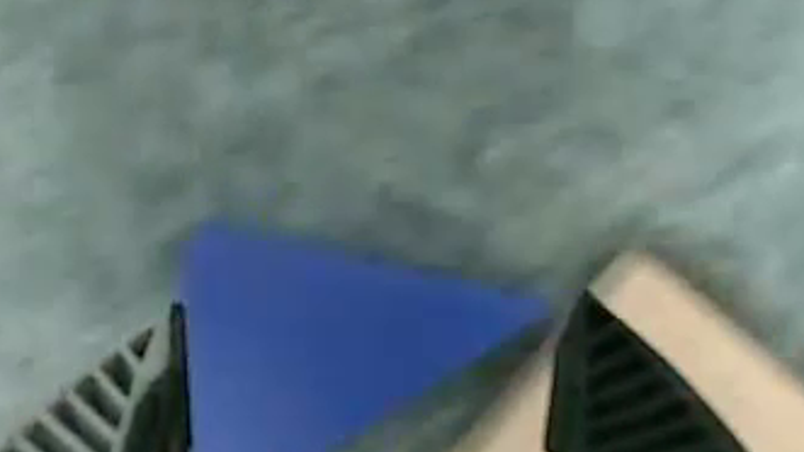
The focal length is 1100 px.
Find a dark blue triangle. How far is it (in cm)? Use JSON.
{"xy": [307, 321], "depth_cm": 14.3}
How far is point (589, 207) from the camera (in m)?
0.145
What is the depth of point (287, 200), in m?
0.143
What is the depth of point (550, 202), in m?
0.144
